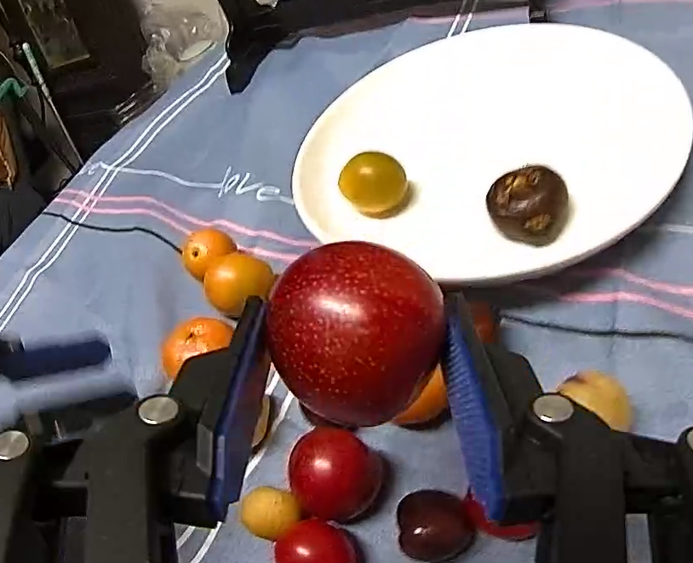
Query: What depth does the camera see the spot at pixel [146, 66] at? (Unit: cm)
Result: 134.4 centimetres
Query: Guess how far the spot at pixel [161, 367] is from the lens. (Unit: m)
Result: 0.299 metres
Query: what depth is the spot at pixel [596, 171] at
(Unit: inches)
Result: 10.9 inches
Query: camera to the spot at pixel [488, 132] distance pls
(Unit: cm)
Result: 34.0 centimetres
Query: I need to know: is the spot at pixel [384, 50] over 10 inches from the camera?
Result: yes
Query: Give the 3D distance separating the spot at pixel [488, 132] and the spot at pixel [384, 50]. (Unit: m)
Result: 0.194 metres
